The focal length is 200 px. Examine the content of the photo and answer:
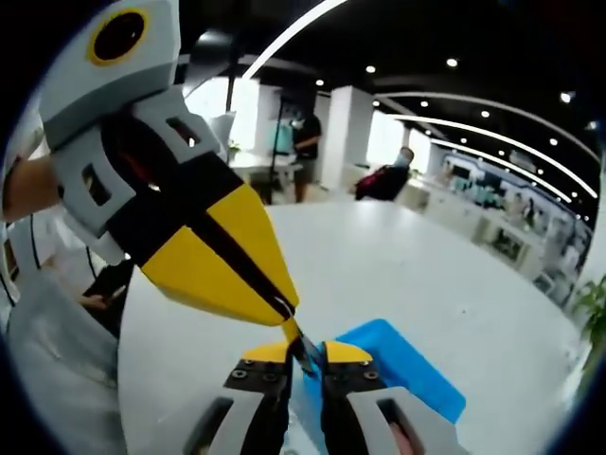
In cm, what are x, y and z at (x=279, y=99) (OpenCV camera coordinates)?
(-25.1, -136.1, 157.1)

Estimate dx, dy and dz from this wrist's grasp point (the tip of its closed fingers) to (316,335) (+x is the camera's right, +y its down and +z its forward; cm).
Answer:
(1.2, 7.6, 14.4)

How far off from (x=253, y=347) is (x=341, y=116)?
4.15 m

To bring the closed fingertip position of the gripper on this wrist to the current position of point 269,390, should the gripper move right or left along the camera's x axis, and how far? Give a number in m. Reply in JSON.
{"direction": "left", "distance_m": 0.017}

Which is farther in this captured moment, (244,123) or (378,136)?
(378,136)

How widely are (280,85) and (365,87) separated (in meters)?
1.72

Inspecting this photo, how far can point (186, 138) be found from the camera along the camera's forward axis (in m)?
0.07

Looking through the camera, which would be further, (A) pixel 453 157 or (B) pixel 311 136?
(A) pixel 453 157

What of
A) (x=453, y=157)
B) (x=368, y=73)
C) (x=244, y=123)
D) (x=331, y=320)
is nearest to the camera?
(x=331, y=320)

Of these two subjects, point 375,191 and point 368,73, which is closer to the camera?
point 375,191

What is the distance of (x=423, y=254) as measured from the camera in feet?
1.76

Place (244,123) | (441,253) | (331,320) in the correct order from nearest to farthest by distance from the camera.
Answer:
(331,320) → (441,253) → (244,123)

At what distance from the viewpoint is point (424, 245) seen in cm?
59.7

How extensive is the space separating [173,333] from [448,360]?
426 millimetres

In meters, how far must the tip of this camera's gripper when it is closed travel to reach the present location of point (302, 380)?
0.13

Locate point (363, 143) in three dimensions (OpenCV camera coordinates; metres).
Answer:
(1.181, -1.998, 3.678)

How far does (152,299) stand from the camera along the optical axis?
0.27 metres

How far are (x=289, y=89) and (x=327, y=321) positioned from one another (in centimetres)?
190.2

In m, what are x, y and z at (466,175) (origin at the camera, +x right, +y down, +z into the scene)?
(3.653, -1.472, 3.301)

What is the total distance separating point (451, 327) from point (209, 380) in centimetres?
40.6

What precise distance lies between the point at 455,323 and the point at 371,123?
14.118 feet

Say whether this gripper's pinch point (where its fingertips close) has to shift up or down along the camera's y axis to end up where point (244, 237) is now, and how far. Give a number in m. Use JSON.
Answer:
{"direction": "up", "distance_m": 0.063}

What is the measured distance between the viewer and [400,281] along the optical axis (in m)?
0.41

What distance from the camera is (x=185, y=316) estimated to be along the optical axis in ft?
0.84

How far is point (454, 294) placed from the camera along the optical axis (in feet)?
1.22

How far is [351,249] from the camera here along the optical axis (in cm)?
51.2

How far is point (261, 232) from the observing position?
2.65 inches
